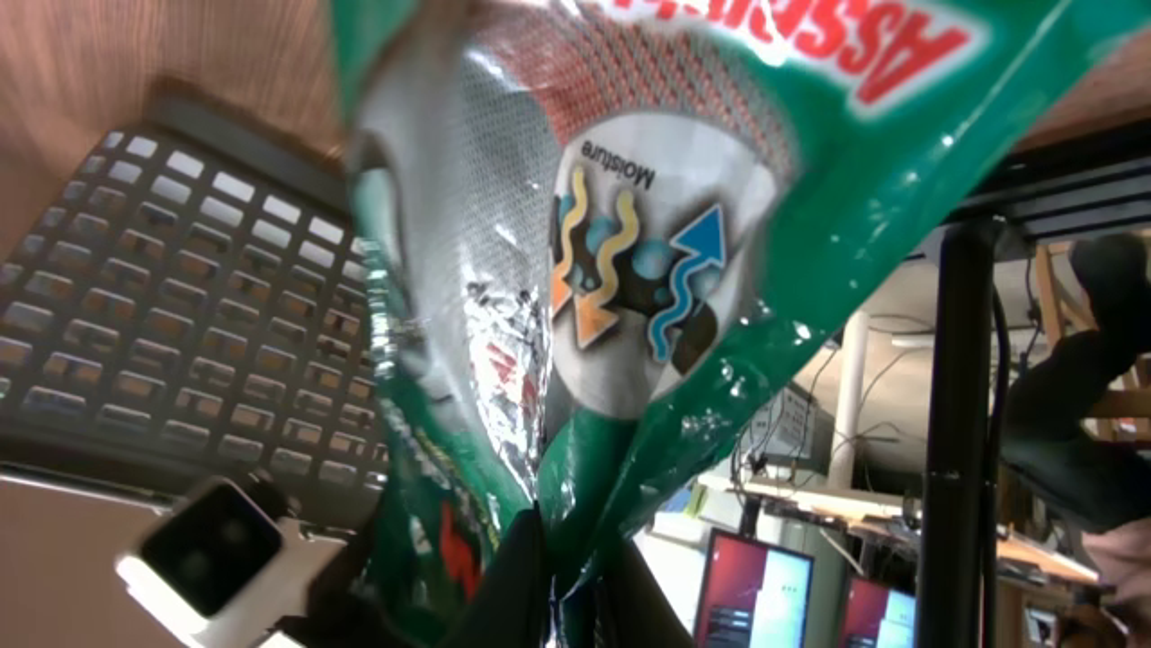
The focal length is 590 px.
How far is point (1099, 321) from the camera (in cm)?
112.8
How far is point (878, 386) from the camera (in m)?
2.120
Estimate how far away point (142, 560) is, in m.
0.214
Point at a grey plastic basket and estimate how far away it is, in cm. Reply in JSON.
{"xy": [186, 366], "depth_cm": 39.4}
